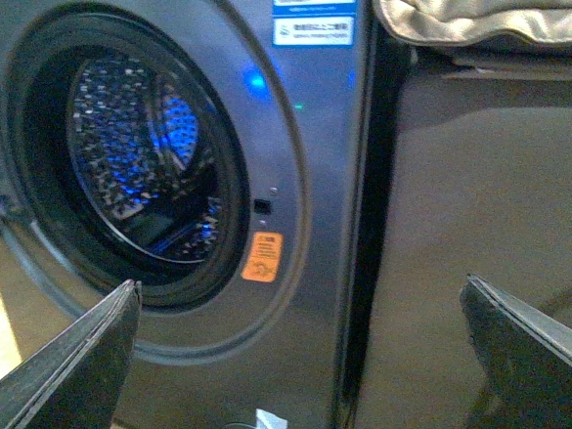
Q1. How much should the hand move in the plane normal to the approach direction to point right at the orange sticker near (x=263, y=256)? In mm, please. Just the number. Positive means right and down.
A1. [-5, 185]

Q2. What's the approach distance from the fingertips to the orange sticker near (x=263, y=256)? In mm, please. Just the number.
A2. 246

